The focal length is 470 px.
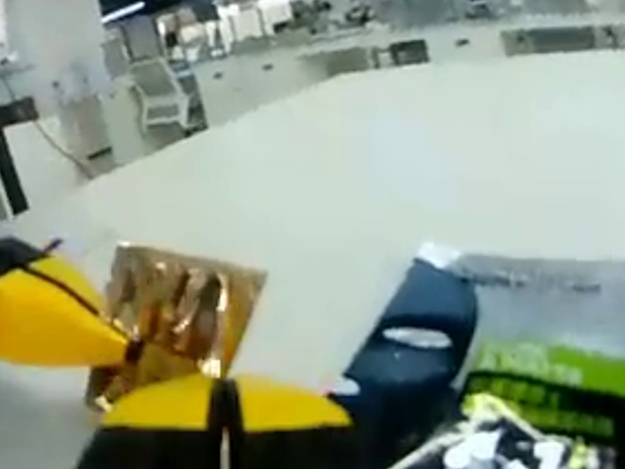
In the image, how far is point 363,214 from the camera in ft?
1.023

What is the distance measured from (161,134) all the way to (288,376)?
3.540 meters

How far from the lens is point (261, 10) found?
4.766m

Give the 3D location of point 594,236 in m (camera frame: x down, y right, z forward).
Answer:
(0.006, 0.157, 0.224)

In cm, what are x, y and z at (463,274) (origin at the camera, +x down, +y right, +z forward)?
(2.0, 7.1, 21.0)

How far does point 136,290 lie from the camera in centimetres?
15.0

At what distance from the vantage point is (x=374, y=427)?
0.139m

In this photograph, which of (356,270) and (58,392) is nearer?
(58,392)

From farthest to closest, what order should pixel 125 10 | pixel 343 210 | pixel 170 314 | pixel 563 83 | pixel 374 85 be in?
1. pixel 125 10
2. pixel 374 85
3. pixel 563 83
4. pixel 343 210
5. pixel 170 314

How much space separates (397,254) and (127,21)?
5.588 m

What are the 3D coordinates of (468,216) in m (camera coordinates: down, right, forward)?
(-0.009, 0.097, 0.280)

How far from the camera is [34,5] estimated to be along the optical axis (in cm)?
352.6

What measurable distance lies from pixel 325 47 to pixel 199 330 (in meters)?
2.833

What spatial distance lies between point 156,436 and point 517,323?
0.140 meters

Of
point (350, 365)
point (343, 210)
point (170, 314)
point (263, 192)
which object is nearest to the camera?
point (170, 314)

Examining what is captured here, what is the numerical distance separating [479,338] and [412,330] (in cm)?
2.7

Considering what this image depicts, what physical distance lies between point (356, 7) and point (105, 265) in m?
5.437

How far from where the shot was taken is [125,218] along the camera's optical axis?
0.389m

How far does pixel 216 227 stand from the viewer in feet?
1.095

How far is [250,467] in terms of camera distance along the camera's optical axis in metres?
0.078

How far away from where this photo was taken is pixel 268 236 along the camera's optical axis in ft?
1.011

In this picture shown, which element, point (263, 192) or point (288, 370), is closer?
point (288, 370)

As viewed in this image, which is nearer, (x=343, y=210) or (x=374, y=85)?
(x=343, y=210)
